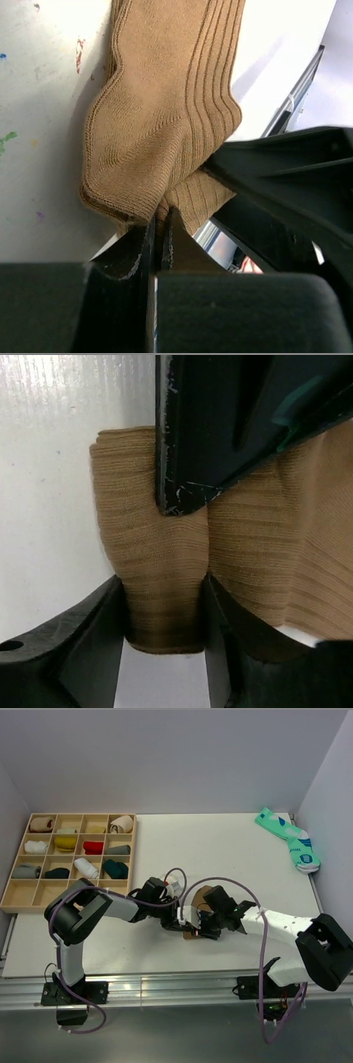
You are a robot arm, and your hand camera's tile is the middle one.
**do i go right to grab the sock at x=302, y=540?**
yes

**What advance is still needed to bring the fingertips level with the sock at x=302, y=540?**
Around 10 millimeters forward.

